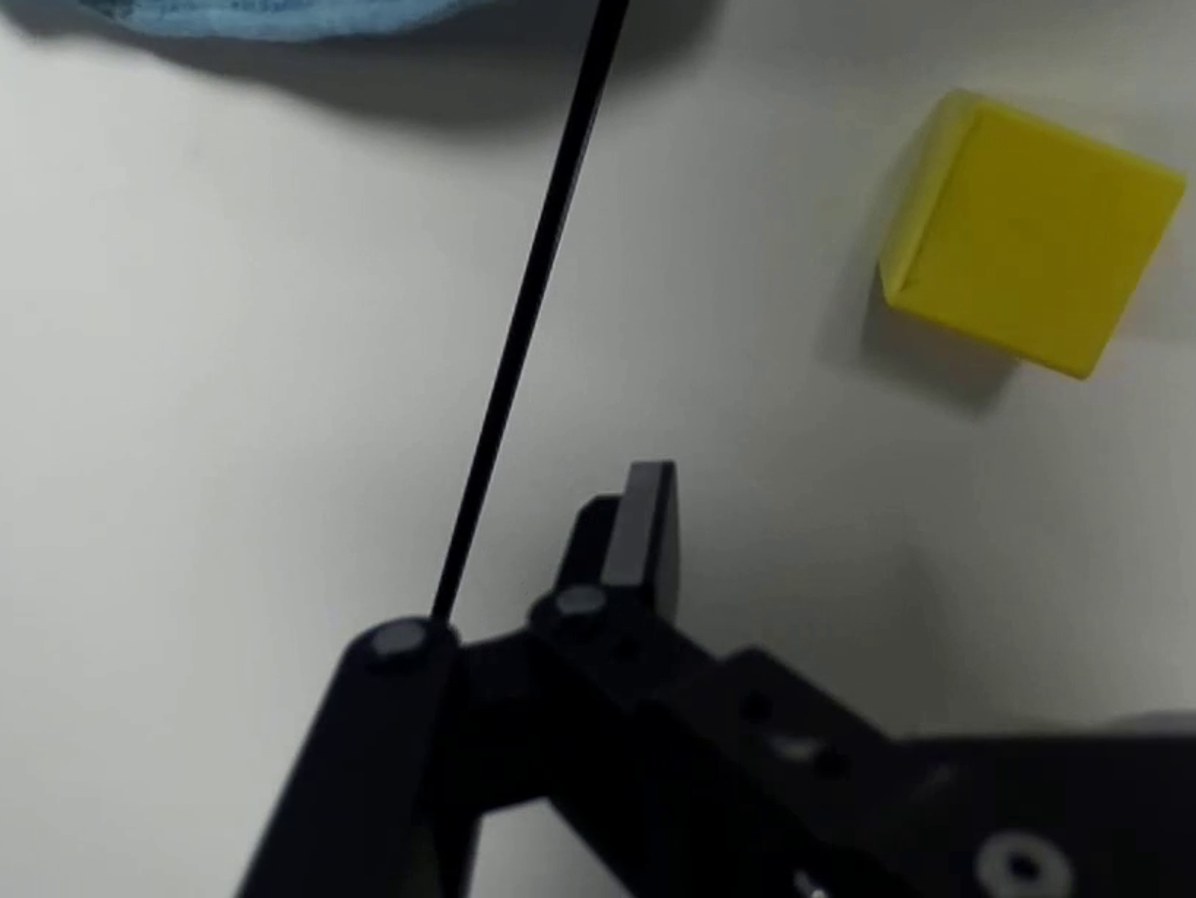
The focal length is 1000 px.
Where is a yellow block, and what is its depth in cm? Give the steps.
Position in the image: (1040, 242)
Endpoints: (974, 341), (1062, 126)
Size in pixels = √((1062 − 974)² + (341 − 126)²) = 232 px
Actual size ≈ 4.9 cm
Depth = focal length × actual size ÷ size in pixels = 1000 × 4.9 ÷ 232 = 21.1 cm
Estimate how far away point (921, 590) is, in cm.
30.1
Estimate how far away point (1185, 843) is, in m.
0.075
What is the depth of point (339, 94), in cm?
27.2
